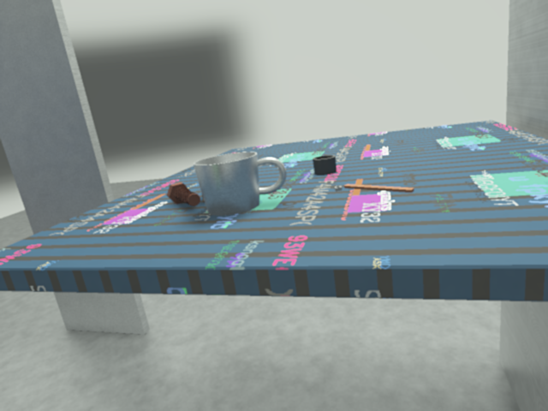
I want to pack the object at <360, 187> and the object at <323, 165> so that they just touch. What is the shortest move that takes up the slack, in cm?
10
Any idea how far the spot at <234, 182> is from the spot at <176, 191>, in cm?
15
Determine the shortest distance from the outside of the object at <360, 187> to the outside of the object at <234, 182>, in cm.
9
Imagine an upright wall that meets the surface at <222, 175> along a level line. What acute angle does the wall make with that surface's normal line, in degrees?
86
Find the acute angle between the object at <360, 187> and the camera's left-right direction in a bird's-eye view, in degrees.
43
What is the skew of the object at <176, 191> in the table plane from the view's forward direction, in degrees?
30
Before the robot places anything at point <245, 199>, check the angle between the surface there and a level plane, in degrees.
83
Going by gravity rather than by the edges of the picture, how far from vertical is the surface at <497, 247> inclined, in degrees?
90
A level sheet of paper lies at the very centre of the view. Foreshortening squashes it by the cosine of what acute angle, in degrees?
74
